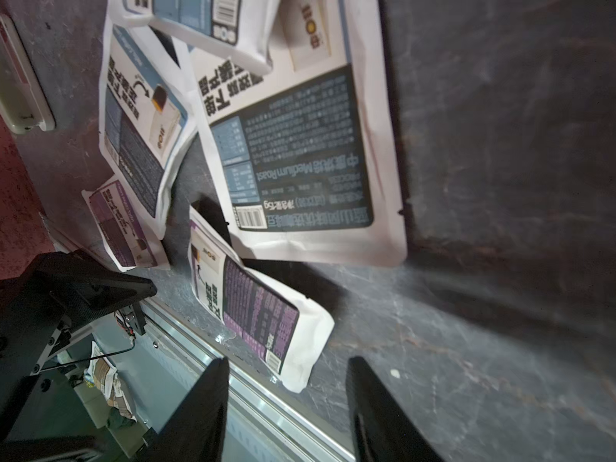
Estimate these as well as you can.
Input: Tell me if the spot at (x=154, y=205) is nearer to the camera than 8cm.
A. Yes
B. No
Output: B. No
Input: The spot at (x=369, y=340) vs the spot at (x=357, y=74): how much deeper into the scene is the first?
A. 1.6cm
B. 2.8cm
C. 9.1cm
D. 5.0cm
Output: D. 5.0cm
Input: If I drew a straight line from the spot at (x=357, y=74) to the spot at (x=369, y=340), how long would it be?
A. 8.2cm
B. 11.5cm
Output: B. 11.5cm
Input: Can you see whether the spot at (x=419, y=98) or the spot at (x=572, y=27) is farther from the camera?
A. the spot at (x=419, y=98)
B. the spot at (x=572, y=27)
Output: A. the spot at (x=419, y=98)
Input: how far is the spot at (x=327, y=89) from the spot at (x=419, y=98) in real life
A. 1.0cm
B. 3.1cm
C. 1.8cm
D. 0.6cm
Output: B. 3.1cm
